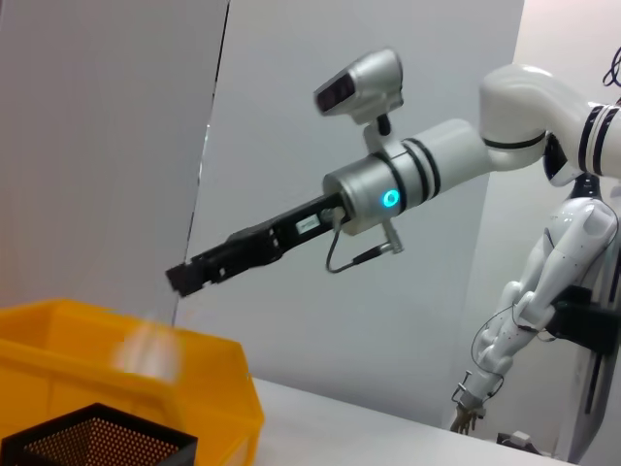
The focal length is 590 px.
Distance, the spot at pixel [441, 340] to the spot at pixel [504, 293], in cm? Answer in JSON. -> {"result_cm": 135.5}
How far away does the spot at pixel [504, 293] sit from the point where this was shot, in cm? Answer in JSON. -> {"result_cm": 206.0}
is the spot at pixel [517, 188] more distant from the lens than the spot at pixel [483, 197]
Answer in JSON. -> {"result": true}
Distance between the spot at pixel [517, 188] and the spot at pixel [383, 277] please
Measure in cm. Answer in JSON. -> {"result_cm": 179.9}
Give the 3D distance separating the spot at pixel [366, 150] and the spot at pixel [537, 43]. Measure in cm. Answer in JSON. -> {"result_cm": 191.1}
